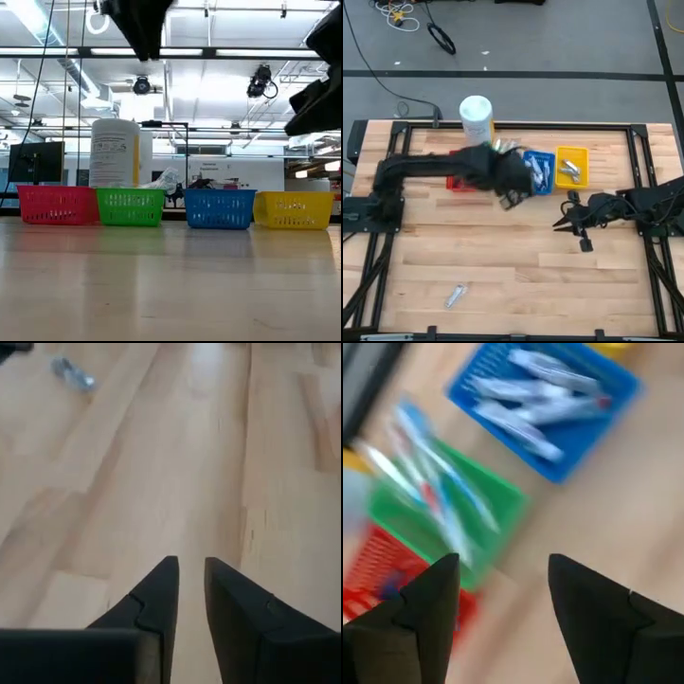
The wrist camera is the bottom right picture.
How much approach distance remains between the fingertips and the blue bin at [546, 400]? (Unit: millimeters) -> 238
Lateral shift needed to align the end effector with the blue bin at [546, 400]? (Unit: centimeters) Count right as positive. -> 5.8
